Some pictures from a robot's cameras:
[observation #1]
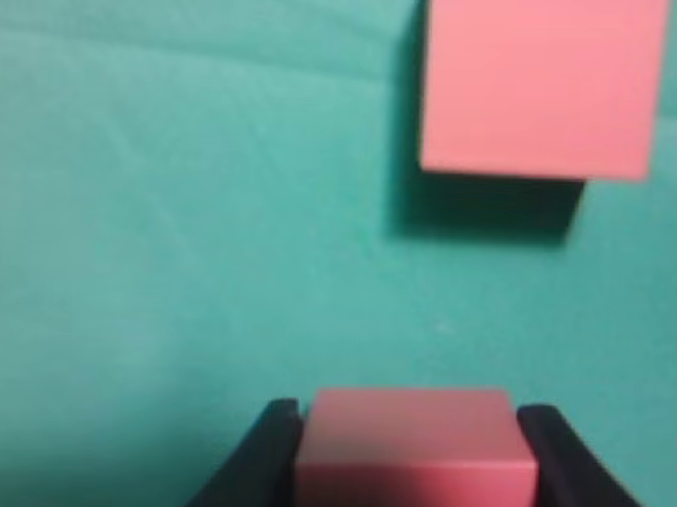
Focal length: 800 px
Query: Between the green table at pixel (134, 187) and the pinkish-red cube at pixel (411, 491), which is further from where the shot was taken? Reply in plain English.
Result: Probably the green table.
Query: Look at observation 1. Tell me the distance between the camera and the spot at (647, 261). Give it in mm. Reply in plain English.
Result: I'd say 135 mm.
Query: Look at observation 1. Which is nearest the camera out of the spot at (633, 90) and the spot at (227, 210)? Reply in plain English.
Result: The spot at (633, 90) is nearer the lens.
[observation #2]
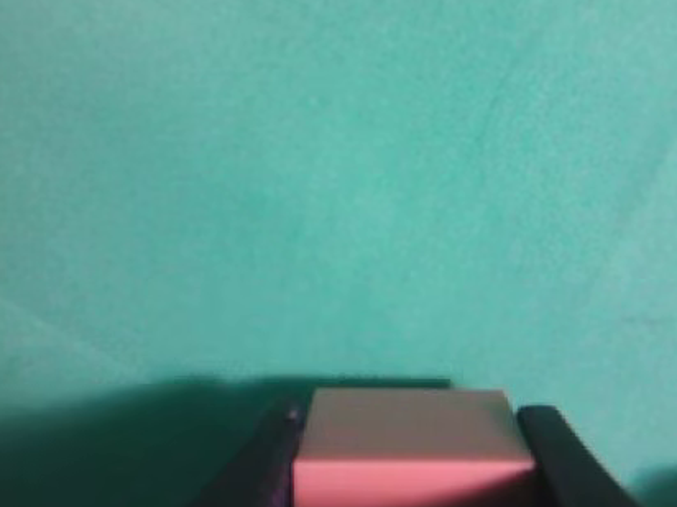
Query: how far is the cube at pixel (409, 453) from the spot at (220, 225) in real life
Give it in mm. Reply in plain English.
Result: About 57 mm, straight-line.
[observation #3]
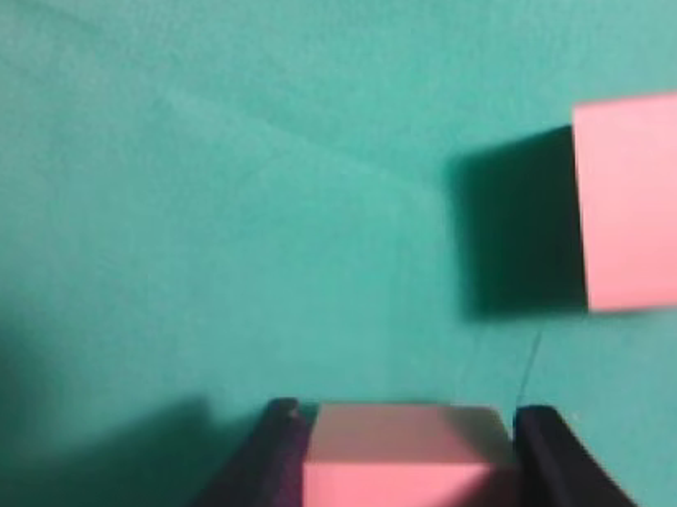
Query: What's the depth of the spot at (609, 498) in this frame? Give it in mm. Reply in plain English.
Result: 89 mm or so.
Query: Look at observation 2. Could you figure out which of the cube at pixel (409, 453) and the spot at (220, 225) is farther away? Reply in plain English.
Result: The spot at (220, 225) is the farther one.
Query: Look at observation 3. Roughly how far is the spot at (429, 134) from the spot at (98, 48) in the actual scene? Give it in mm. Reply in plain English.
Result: Close to 71 mm.
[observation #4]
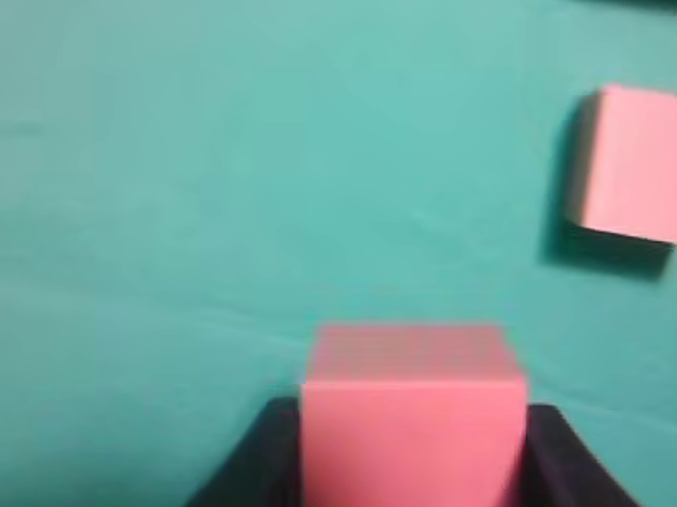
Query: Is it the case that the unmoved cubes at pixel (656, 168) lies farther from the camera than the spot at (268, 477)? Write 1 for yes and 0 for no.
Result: 1
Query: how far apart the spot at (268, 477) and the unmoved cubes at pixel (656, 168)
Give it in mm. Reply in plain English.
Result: That's roughly 113 mm.
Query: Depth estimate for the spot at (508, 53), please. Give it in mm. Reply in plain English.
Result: 194 mm or so.
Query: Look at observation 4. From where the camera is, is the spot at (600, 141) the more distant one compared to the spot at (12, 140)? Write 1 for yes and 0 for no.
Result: 0
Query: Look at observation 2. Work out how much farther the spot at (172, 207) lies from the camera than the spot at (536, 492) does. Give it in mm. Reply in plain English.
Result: I'd say 42 mm.
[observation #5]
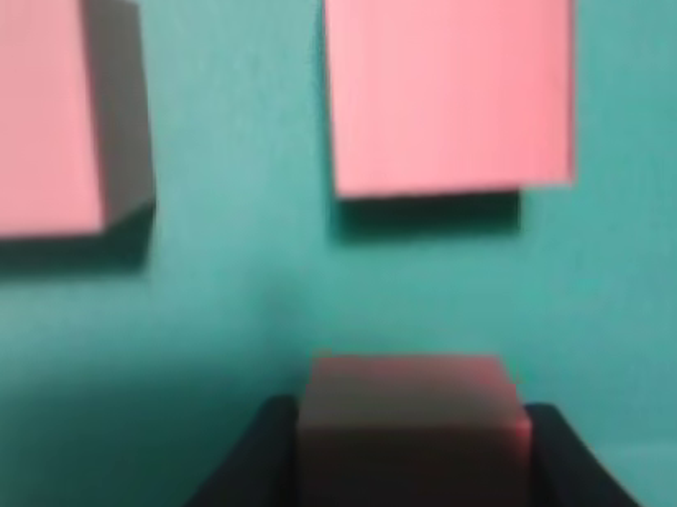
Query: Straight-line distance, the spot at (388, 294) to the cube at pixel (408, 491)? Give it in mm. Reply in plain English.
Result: Close to 36 mm.
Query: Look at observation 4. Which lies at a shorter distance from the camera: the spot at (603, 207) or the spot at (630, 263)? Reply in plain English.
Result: That would be the spot at (603, 207).
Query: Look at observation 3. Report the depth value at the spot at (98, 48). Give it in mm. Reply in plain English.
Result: Approximately 168 mm.
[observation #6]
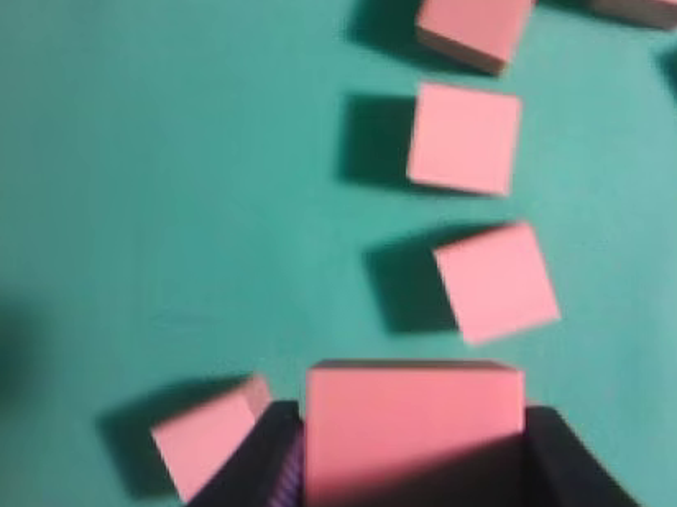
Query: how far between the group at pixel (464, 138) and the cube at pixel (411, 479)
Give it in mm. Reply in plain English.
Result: Best guess: 150 mm.
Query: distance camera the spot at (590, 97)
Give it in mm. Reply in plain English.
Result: It's about 266 mm away.
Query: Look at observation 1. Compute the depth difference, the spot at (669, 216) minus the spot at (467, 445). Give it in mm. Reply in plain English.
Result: The spot at (669, 216) is farther by 27 mm.
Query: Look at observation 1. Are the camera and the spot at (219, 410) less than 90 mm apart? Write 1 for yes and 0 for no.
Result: 0
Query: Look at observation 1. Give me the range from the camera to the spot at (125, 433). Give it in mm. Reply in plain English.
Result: Close to 152 mm.
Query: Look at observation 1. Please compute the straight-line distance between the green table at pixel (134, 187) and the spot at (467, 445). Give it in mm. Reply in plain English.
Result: Around 72 mm.
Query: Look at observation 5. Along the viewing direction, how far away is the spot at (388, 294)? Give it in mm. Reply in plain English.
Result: I'd say 130 mm.
